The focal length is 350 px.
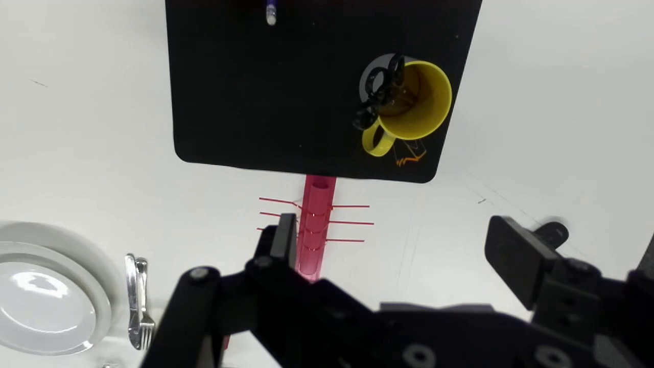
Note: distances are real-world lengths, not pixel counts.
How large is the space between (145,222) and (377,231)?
0.355 m

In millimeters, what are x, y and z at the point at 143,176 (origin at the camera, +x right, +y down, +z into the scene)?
(-254, -10, 498)

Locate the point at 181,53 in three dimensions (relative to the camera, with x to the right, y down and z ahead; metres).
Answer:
(-0.173, -0.161, 0.431)

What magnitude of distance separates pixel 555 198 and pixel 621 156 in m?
0.103

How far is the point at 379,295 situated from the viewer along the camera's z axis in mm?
601

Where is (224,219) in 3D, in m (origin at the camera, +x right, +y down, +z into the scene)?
(-0.147, 0.055, 0.531)

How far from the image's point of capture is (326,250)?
0.560 m

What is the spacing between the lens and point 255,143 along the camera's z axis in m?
0.481

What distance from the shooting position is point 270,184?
1.670 feet

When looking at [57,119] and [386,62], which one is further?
[57,119]

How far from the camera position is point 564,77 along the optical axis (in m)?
0.459

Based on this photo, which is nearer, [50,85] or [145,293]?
[50,85]

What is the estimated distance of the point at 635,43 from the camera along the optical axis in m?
0.444

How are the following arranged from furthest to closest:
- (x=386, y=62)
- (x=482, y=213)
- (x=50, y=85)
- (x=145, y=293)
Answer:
(x=145, y=293) → (x=482, y=213) → (x=50, y=85) → (x=386, y=62)

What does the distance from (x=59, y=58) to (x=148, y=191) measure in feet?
0.647

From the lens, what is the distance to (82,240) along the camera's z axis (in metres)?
0.539

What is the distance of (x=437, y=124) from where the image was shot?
1.251 ft

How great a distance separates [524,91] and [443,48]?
12.9cm

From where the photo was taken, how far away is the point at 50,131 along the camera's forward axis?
466 millimetres

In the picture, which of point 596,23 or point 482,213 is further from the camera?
point 482,213

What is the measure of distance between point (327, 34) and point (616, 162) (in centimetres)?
46.0

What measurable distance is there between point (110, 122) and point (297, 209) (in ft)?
0.916

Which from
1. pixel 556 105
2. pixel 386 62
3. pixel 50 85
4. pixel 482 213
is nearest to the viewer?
pixel 386 62
